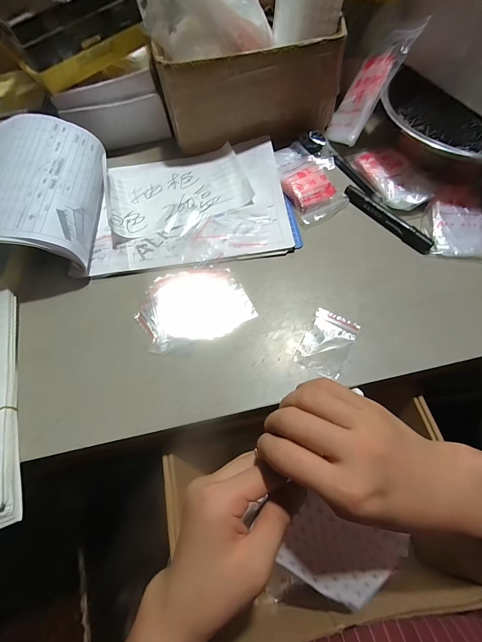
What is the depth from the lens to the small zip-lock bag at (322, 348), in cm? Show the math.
Edges: (343, 317), (317, 374)
Real size across the line of sight ≈ 6.7 cm
Apparent size = √((343 - 317)² + (374 - 317)²) = 63 px
Focal length ≈ 290 px
Distance = focal length × real size / apparent size = 290 × 6.7 / 63 = 30.8 cm
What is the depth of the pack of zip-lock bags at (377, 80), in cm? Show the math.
Edges: (401, 19), (329, 140)
Real size across the line of sight ≈ 19.9 cm
Apparent size = √((401 - 329)² + (140 - 19)²) = 141 px
Distance = focal length × real size / apparent size = 290 × 19.9 / 141 = 40.9 cm
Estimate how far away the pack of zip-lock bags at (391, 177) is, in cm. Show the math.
Edges: (364, 150), (414, 209)
Real size across the line of sight ≈ 10.5 cm
Apparent size = √((414 - 364)² + (209 - 150)²) = 77 px
Distance = focal length × real size / apparent size = 290 × 10.5 / 77 = 39.5 cm
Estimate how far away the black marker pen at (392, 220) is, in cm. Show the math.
Edges: (345, 191), (431, 250)
Real size across the line of sight ≈ 13.4 cm
Apparent size = √((431 - 345)² + (250 - 191)²) = 104 px
Distance = focal length × real size / apparent size = 290 × 13.4 / 104 = 37.4 cm
